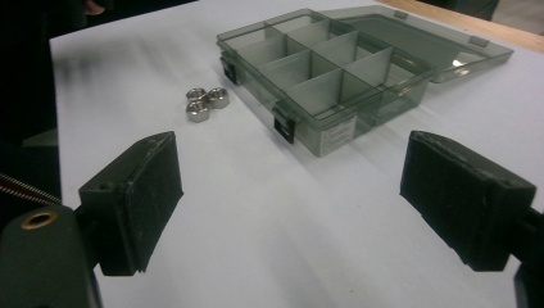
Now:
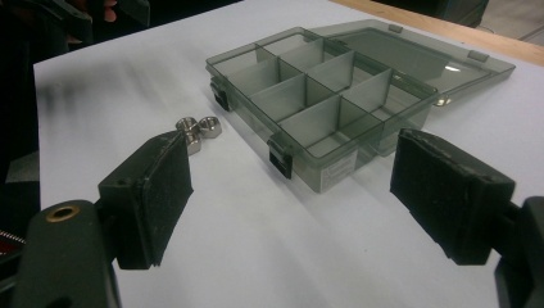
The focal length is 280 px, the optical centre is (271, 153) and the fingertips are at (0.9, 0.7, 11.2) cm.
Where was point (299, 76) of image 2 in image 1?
[305, 51]
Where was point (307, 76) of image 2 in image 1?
[312, 51]
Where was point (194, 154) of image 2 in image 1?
[203, 121]
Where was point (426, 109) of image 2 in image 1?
[423, 85]
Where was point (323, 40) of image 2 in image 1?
[330, 21]
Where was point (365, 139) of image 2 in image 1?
[364, 106]
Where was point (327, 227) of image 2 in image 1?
[325, 186]
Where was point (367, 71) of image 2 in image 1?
[370, 50]
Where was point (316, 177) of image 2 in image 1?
[316, 139]
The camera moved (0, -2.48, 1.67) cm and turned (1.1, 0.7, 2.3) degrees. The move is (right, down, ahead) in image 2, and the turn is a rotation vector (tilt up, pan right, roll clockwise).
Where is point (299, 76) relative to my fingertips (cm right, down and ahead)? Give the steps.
Same point in image 1: (305, 51)
Lens distortion: small
With the camera's turn undone = (305, 51) rotated by (-1.1, -0.7, -2.3) degrees = (297, 56)
Shift in y = 56 − 76 = -20 px
Pixels from centre = 56 − 153 = -97 px
Depth = (focal length × move down − pixels from centre × move ahead) ÷ shift = (280 × (-2.48) − (-97) × 1.67) ÷ (-20) = (-694.4 − (-161.99)) ÷ (-20) = -532.41 ÷ (-20) = 26.6 cm
Right of the camera = (x − centre x) × depth ÷ focal length = (299 − 271) × 26.6 ÷ 280 = 2.7 cm
Down from the camera = (y − centre y) × depth ÷ focal length = (76 − 153) × 26.6 ÷ 280 = -7.3 cm
Offset = (right, down, depth) − fingertips = (2.7, -7.3, 26.6) − (0.9, 0.7, 11.2) = (1.8, -8.0, 15.4) cm
Would the fingertips close on that exact spot? no
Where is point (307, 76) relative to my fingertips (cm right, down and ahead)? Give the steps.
Same point in image 1: (312, 51)
Lens distortion: small
With the camera's turn undone = (312, 51) rotated by (-1.1, -0.7, -2.3) degrees = (304, 56)
Shift in y = 56 − 76 = -20 px
Pixels from centre = 56 − 153 = -97 px
Depth = (focal length × move down − pixels from centre × move ahead) ÷ shift = (280 × (-2.48) − (-97) × 1.67) ÷ (-20) = (-694.4 − (-161.99)) ÷ (-20) = -532.41 ÷ (-20) = 26.6 cm
Right of the camera = (x − centre x) × depth ÷ focal length = (307 − 271) × 26.6 ÷ 280 = 3.4 cm
Down from the camera = (y − centre y) × depth ÷ focal length = (76 − 153) × 26.6 ÷ 280 = -7.3 cm
Offset = (right, down, depth) − fingertips = (3.4, -7.3, 26.6) − (0.9, 0.7, 11.2) = (2.5, -8.0, 15.4) cm
Would the fingertips close on that exact spot? no
